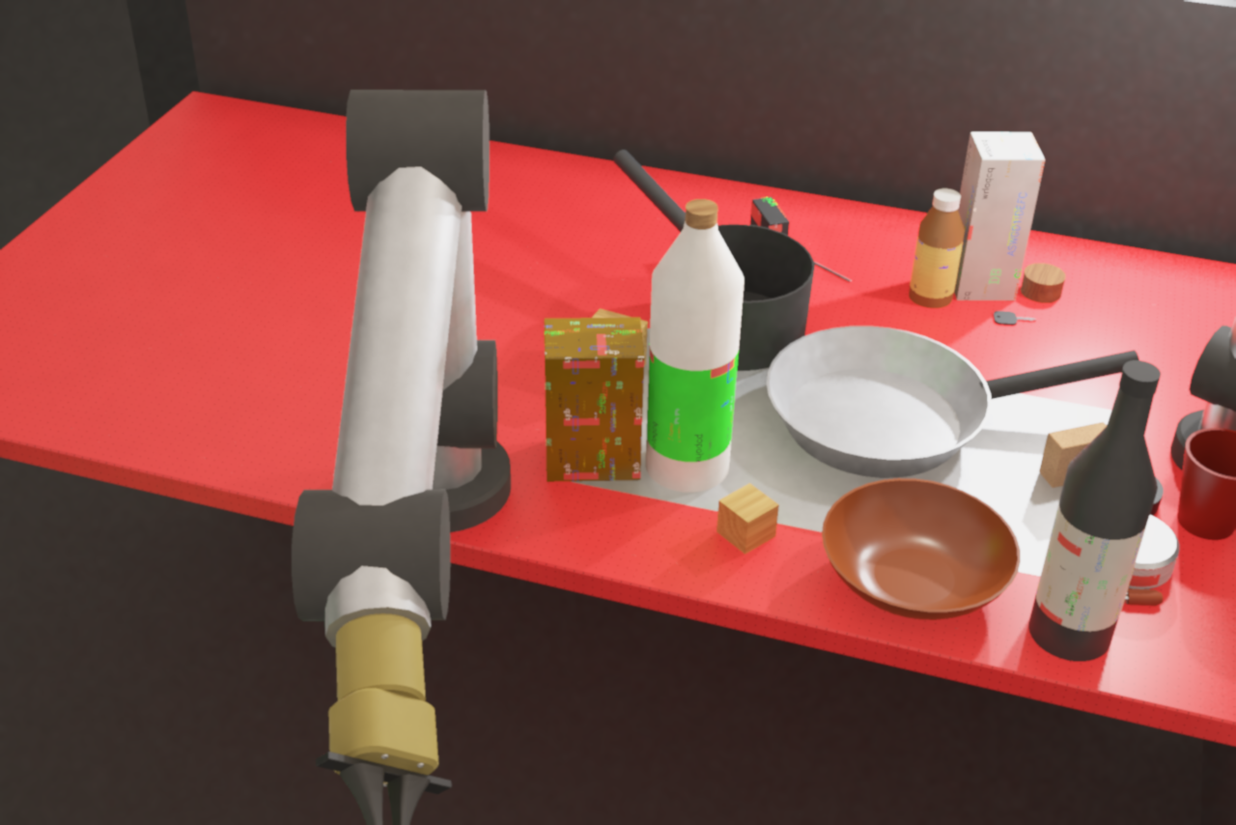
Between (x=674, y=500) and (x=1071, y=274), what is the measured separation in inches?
26.63

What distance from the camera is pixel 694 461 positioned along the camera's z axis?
1561mm

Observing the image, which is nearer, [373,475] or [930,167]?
[373,475]

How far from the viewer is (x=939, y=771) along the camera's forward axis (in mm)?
2316

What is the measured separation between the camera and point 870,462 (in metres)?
1.576

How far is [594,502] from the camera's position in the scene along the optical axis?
1.571 metres

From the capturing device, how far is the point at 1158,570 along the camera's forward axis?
1464 millimetres

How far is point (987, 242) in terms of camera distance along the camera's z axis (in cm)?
183.0

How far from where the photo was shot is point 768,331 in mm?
1727

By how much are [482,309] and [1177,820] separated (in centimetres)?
128.2

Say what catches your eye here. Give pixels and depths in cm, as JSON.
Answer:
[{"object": "pan", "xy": [896, 397], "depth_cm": 171.4}, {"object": "bottle", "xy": [693, 355], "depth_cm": 148.1}]

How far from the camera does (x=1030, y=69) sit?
192.6cm

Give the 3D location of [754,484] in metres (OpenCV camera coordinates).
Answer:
(0.142, 0.075, 1.598)

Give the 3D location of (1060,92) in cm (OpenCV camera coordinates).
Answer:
(55.6, -40.2, 193.2)

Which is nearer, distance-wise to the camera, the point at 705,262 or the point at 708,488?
the point at 705,262

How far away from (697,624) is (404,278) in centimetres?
139.3

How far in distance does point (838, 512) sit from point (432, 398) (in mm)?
451

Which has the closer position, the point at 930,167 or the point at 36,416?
the point at 36,416
